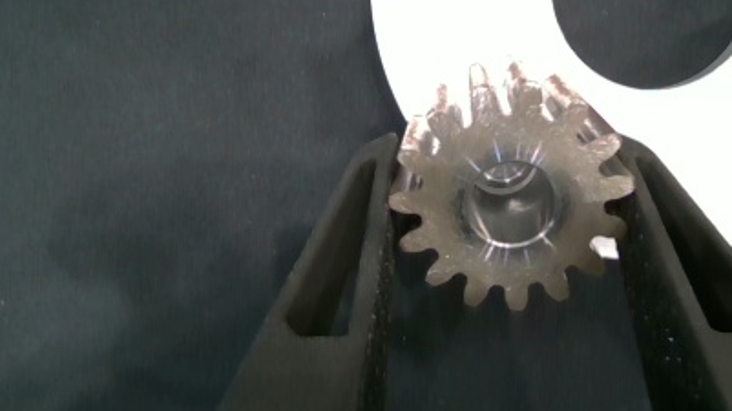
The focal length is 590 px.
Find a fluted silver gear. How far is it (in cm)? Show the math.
Position in the image: (512, 178)
Opposite edges: (488, 291), (535, 83)
Apparent size = √((535 − 488)² + (291 − 83)²) = 213 px
Actual size ≈ 3.8 cm
Depth = focal length × actual size ÷ apparent size = 590 × 3.8 ÷ 213 = 10.5 cm
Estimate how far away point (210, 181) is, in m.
0.159
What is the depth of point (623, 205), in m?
0.106
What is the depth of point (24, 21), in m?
0.153
